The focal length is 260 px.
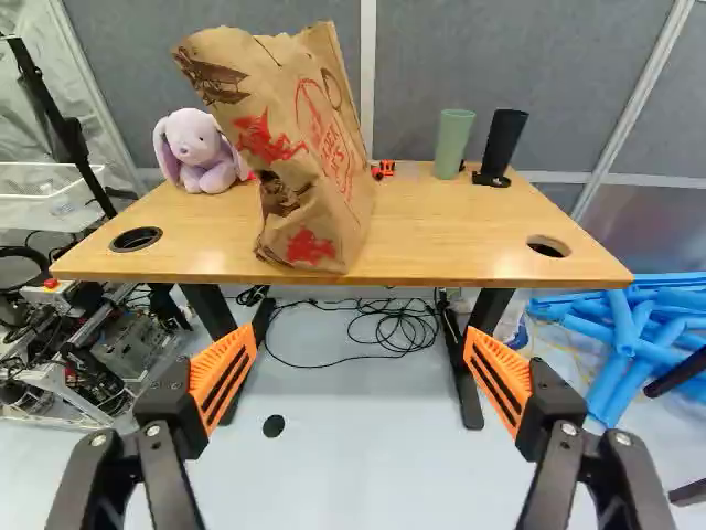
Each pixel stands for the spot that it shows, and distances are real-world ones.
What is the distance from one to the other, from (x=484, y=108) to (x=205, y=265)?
0.93 metres

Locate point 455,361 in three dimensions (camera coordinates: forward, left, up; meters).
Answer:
(1.076, -0.377, -0.352)

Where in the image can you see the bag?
[314,155]

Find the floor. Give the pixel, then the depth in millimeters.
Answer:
(353,475), 818 millimeters

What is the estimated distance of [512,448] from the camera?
88.0 centimetres

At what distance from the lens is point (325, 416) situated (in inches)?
37.31

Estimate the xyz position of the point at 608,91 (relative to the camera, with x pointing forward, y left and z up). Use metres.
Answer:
(0.812, -0.783, 0.589)

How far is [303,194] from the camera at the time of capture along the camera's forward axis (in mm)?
349

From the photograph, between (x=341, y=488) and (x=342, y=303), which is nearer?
(x=341, y=488)

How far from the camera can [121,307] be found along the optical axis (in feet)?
2.84

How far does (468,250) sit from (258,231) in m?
0.43

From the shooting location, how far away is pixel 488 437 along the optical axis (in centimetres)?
90.6

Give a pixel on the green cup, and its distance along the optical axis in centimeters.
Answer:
(452, 144), 71.6 centimeters

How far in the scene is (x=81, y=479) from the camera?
0.08 metres

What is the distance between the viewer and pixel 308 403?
3.225 ft

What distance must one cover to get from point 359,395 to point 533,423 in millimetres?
984

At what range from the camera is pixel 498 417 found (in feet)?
3.14

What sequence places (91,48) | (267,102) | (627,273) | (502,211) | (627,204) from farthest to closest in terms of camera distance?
(627,204) → (91,48) → (502,211) → (627,273) → (267,102)

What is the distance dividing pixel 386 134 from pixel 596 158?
30.60 inches

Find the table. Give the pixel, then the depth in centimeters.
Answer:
(441, 256), 49.8 centimeters

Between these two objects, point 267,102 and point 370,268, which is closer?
point 267,102

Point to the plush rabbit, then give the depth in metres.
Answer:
[196,152], 0.623 metres
